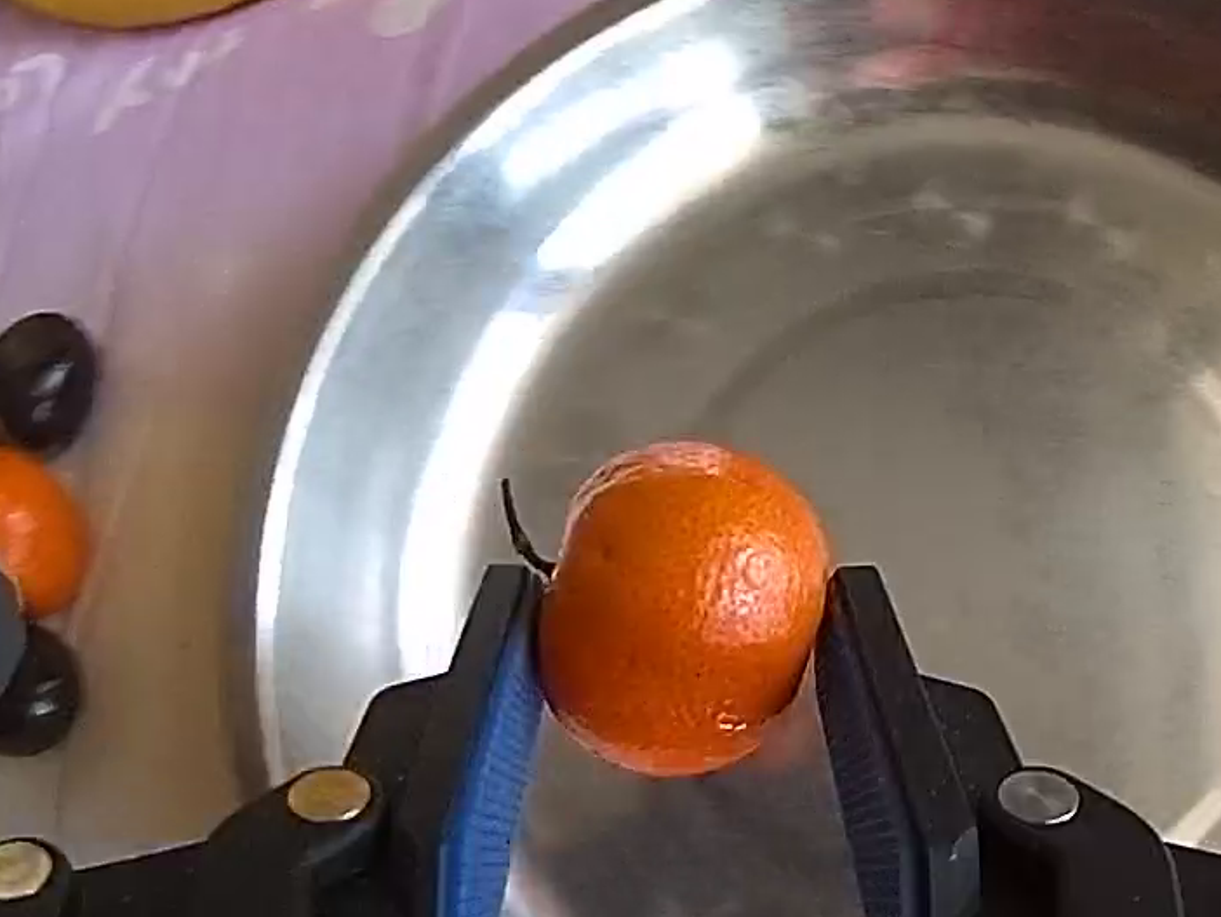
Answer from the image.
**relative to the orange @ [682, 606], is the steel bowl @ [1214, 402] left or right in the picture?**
Right.

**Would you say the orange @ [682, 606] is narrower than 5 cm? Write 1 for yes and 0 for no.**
1

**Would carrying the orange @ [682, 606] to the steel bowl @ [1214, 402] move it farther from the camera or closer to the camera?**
Farther.

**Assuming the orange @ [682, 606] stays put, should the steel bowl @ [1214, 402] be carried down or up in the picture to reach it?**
Down.

